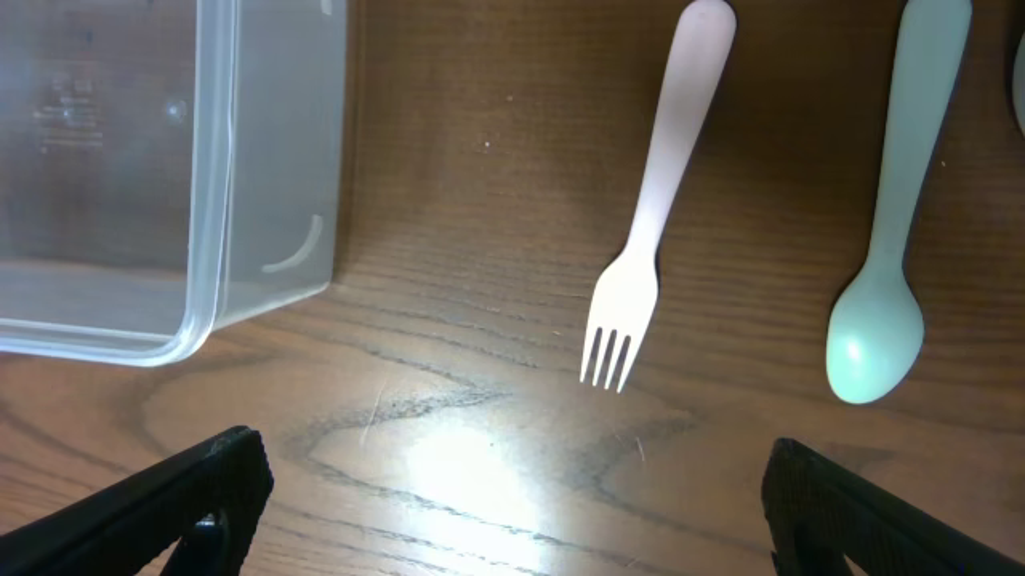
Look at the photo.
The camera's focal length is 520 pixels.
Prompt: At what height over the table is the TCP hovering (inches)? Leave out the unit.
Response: 5.3

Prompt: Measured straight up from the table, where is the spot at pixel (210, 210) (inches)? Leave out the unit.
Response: 4.0

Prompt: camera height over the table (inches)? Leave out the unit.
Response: 8.8

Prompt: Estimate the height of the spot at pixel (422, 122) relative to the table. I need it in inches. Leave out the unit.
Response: 0.0

